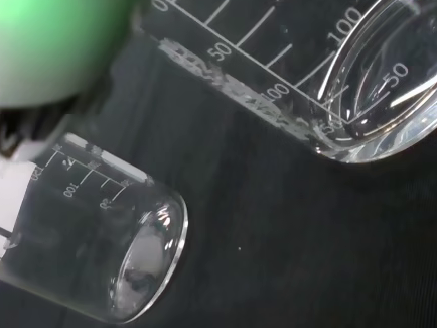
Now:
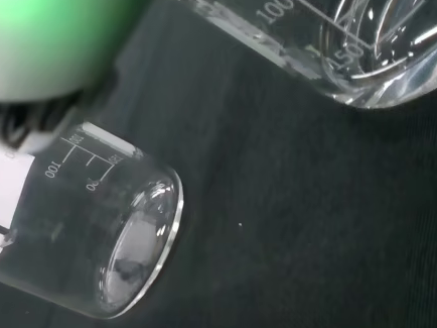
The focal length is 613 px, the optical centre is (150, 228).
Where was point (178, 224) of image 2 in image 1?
[184, 242]
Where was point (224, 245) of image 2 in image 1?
[225, 266]
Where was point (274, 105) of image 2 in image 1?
[269, 145]
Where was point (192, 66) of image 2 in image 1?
[194, 96]
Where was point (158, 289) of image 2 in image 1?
[166, 300]
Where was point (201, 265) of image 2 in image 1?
[206, 282]
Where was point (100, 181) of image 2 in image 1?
[112, 200]
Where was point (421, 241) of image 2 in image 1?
[385, 277]
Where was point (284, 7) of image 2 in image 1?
[281, 92]
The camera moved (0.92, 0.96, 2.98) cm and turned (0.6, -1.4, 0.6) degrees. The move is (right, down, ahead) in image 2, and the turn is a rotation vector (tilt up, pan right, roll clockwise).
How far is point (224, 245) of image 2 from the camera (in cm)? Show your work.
In image 1: (225, 266)
Lens distortion: small
Without the rotation = (225, 266) rotated by (-0.6, 1.4, -0.6) degrees = (241, 272)
Parallax in y = 272 - 245 = 27 px
Pixels from centre = 272 - 228 = 44 px
Depth = (focal length * move down - pixels from centre * move ahead) / parallax = (613 * 0.96 - 44 * 2.98) / 27 = (588.48 - 131.12) / 27 = 457.36 / 27 = 16.9 cm
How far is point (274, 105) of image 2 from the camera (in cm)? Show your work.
In image 1: (269, 145)
Lens distortion: small
Without the rotation = (269, 145) rotated by (-0.6, 1.4, -0.6) degrees = (284, 150)
Parallax in y = 150 - 105 = 45 px
Pixels from centre = 150 - 228 = -78 px
Depth = (focal length * move down - pixels from centre * move ahead) / parallax = (613 * 0.96 - (-78) * 2.98) / 45 = (588.48 - (-232.44)) / 45 = 820.92 / 45 = 18.2 cm
